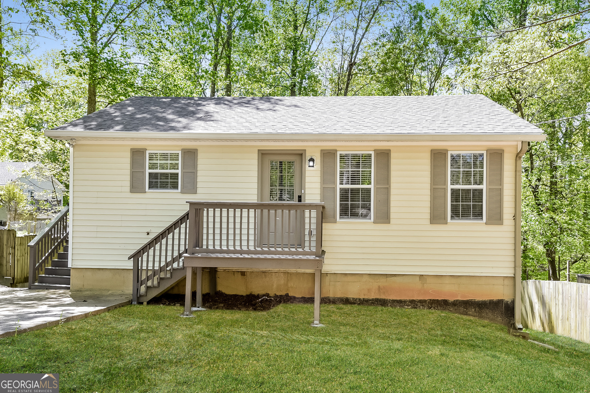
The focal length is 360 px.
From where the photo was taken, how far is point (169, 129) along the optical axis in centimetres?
698

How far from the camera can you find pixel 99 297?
6.63 m

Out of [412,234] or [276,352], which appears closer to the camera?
[276,352]

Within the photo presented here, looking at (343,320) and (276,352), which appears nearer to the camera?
(276,352)

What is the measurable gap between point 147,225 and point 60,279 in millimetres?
2384

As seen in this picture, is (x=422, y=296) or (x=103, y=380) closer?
(x=103, y=380)

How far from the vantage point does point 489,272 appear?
6.85m

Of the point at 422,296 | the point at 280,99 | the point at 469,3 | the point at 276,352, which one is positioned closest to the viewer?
the point at 276,352

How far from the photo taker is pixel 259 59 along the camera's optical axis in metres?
18.4

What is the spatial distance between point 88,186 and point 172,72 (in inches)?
424

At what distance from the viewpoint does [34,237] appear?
8898 mm

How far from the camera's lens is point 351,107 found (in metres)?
8.49

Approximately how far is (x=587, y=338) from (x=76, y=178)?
10558 mm

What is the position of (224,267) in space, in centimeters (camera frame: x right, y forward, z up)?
(-118, 593, -118)

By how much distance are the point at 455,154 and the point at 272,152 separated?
357 cm

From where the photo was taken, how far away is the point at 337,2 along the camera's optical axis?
19.0m

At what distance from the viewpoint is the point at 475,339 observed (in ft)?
18.2

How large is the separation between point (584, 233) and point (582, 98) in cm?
511

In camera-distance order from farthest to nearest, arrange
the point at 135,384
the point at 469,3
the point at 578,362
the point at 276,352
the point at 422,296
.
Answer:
the point at 469,3 > the point at 422,296 > the point at 578,362 > the point at 276,352 > the point at 135,384

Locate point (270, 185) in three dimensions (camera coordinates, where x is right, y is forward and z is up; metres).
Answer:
(-0.49, 7.30, 0.22)

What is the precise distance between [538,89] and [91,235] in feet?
51.5

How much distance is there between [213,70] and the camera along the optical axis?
675 inches

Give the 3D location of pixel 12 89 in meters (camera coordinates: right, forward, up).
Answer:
(-9.70, 12.25, 3.68)
